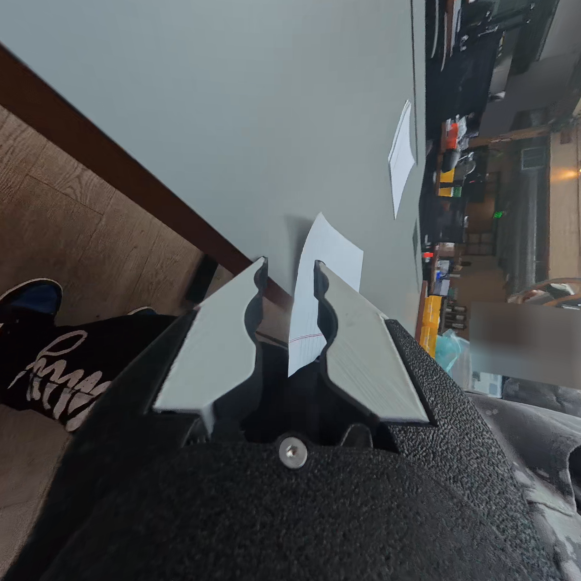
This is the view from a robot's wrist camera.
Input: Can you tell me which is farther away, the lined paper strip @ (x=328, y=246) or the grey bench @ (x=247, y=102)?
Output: the lined paper strip
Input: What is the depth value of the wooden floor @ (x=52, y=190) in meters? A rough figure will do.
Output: 0.62 m
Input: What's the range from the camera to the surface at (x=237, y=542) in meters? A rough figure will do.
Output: 0.04 m
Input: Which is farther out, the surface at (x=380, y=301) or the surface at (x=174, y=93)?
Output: the surface at (x=380, y=301)
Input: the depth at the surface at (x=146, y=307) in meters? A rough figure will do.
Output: 0.86 m
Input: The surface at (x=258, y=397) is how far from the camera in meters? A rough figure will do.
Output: 0.08 m
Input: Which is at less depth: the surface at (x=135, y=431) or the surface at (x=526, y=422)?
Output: the surface at (x=135, y=431)
